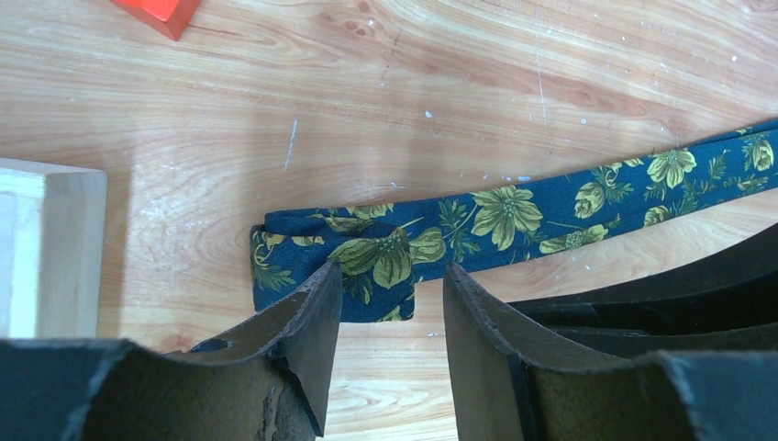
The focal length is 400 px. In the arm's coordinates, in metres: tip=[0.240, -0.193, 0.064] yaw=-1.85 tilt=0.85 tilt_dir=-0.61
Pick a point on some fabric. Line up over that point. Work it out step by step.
Fabric: at (495, 227)
Going straight down, the gripper lands at: (389, 269)
Gap right in the picture ≈ 0.074 m
Gap up in the picture ≈ 0.011 m
Picture right, in the arm's axes = (cos(yaw), sin(yaw)) = (cos(-1.85), sin(-1.85)) = (-0.276, -0.961)
Picture up, in the arm's axes = (-sin(yaw), cos(yaw)) = (0.961, -0.276)
Move = gap right × picture right + gap up × picture up = 0.074 × (-0.276, -0.961) + 0.011 × (0.961, -0.276) = (-0.010, -0.074) m
Target = tip + move = (0.240, -0.193) + (-0.010, -0.074) = (0.230, -0.267) m
Distance to move = √((-0.010)² + (-0.074)²) = 0.075 m
Lined up before moving (within 0.02 m)? 0.075 ≥ 0.02, so no
